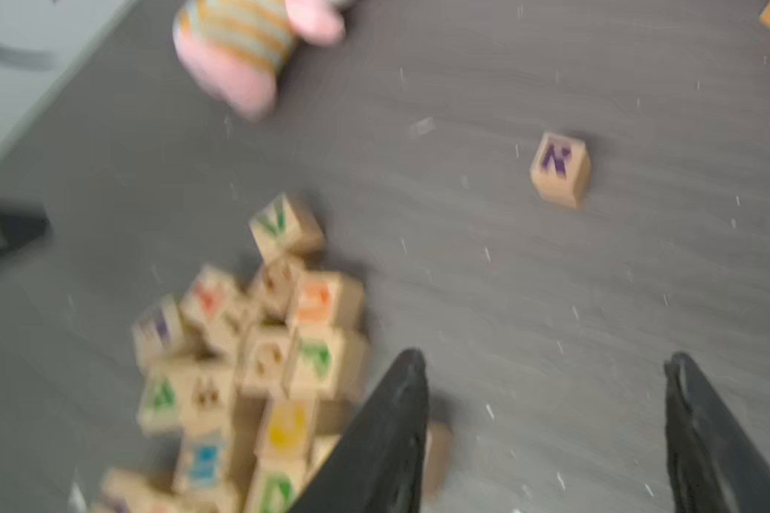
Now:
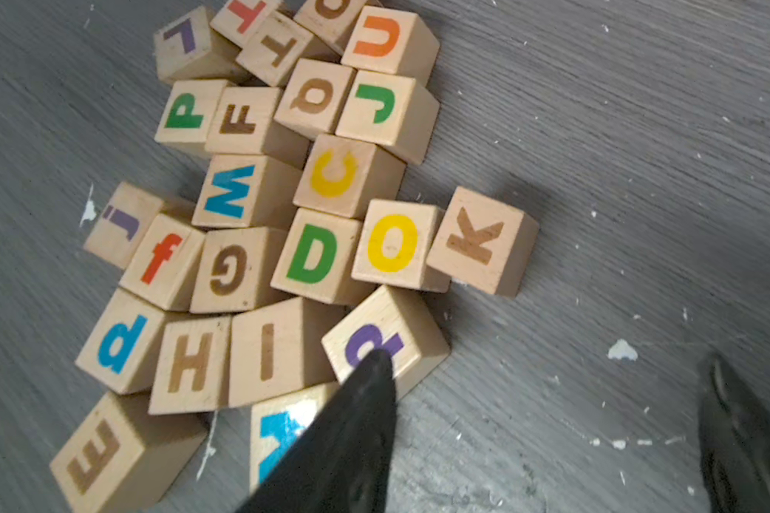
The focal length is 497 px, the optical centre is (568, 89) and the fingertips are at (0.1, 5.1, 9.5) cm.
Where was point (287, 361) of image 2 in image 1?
out of view
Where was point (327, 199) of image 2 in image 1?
[282, 448]
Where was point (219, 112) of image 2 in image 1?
[189, 387]
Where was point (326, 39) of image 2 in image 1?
[272, 306]
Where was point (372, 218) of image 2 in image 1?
[318, 453]
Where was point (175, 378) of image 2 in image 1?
out of view
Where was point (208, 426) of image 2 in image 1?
out of view
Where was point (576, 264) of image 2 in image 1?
[480, 455]
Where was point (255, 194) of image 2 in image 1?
[223, 454]
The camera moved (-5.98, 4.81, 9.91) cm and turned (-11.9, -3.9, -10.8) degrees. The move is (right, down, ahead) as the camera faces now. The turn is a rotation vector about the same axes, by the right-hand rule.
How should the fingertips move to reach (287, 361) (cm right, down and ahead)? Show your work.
Match in image 1: out of view, so can't triangulate
Estimated depth ≈ 18.0 cm
Right of the camera ≈ -10.2 cm
Down from the camera ≈ 9.2 cm
Offset = (right, down, depth) − fingertips = (-10.2, 9.2, 18.0) − (0.1, 5.1, 9.5) = (-10.3, 4.1, 8.5) cm
Between the fingers? no
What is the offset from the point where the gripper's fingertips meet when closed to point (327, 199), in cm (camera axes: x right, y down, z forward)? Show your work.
Match in image 1: (282, 448)
Lens distortion: small, but non-square pixels can throw off triangulation
Estimated depth ≈ 20.1 cm
Right of the camera ≈ -9.7 cm
Down from the camera ≈ 4.1 cm
Offset = (right, down, depth) − fingertips = (-9.7, 4.1, 20.1) − (0.1, 5.1, 9.5) = (-9.8, -1.0, 10.6) cm
Between the fingers? no
